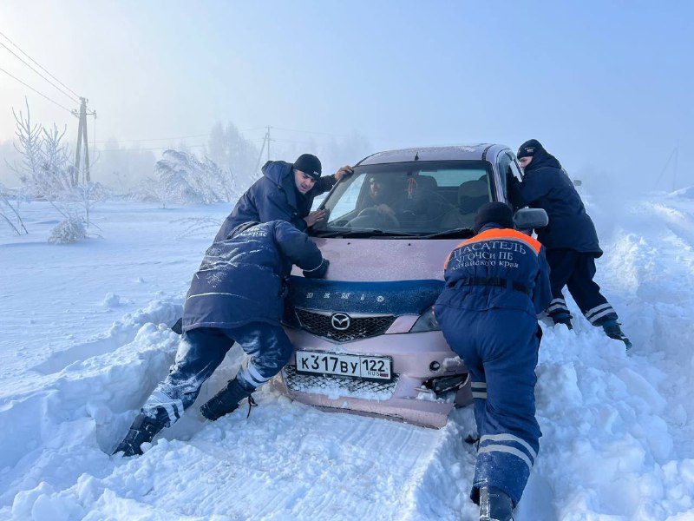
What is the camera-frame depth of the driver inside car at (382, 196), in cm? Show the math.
Edge pixels: (375, 176), (384, 215)
Actual size across the line of sight ≈ 35.5 cm
Size in the image = √((384 − 375)² + (215 − 176)²) = 40 px
Focal length ≈ 500 px
Distance = focal length × actual size ÷ size in the image = 500 × 35.5 ÷ 40 = 443.8 cm
